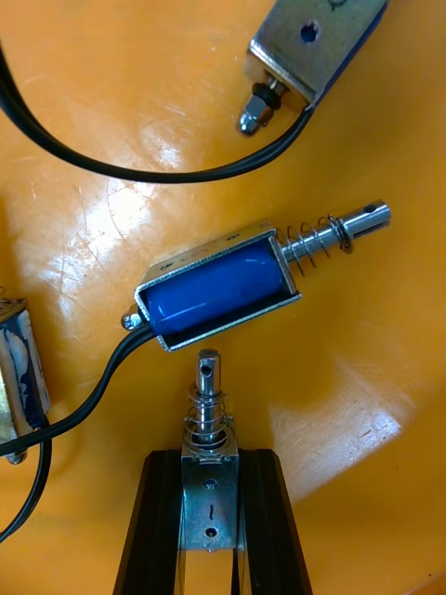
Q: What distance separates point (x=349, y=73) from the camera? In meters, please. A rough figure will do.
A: Estimated at 0.07 m.
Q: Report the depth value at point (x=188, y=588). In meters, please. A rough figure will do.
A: 0.12 m.
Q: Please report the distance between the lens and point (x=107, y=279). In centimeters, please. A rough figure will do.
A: Approximately 8 cm.
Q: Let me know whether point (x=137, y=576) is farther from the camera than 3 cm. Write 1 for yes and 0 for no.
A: 1
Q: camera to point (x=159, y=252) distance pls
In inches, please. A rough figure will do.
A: 3 in, roughly.
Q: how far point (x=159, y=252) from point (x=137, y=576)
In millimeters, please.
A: 62 mm or so.
